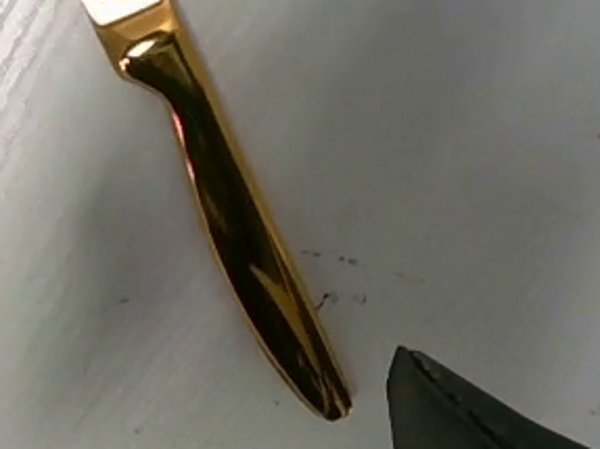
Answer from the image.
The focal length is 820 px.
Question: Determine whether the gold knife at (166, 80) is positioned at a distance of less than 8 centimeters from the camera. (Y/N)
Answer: N

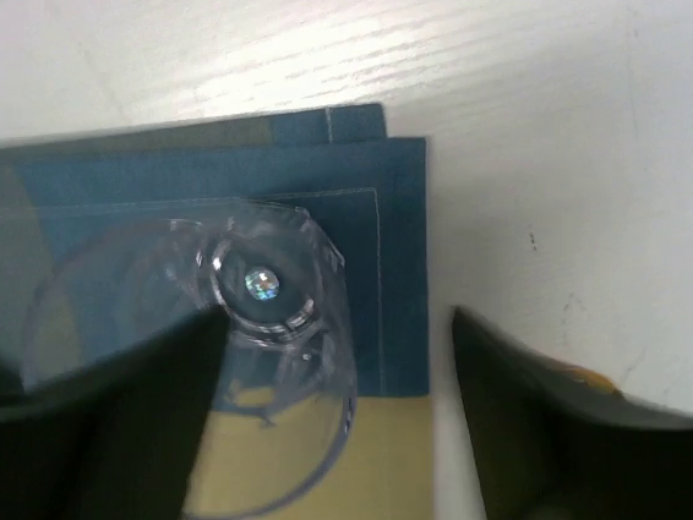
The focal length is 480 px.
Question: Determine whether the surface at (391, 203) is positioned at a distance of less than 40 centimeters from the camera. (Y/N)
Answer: Y

